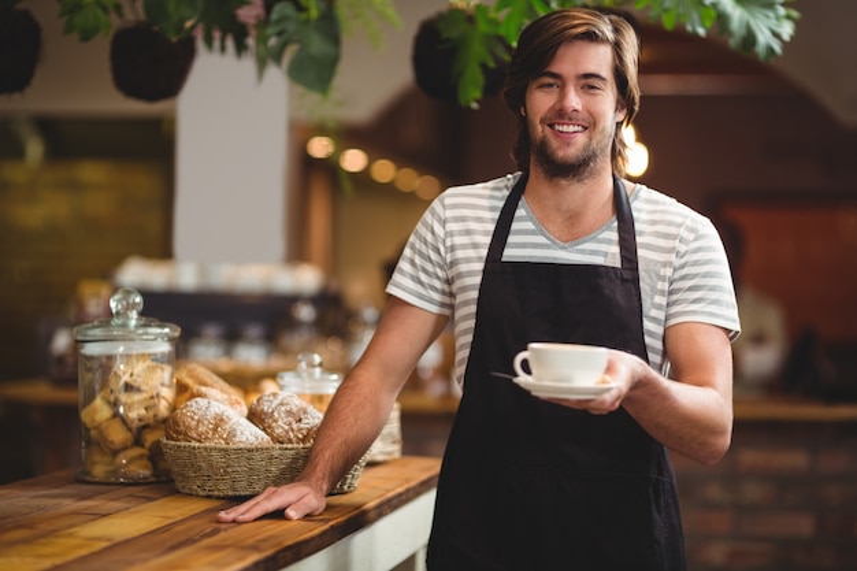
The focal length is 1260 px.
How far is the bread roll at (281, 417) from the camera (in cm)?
228.7
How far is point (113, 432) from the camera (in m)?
2.34
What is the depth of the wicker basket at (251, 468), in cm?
215.2
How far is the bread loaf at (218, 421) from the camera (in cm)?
219.3
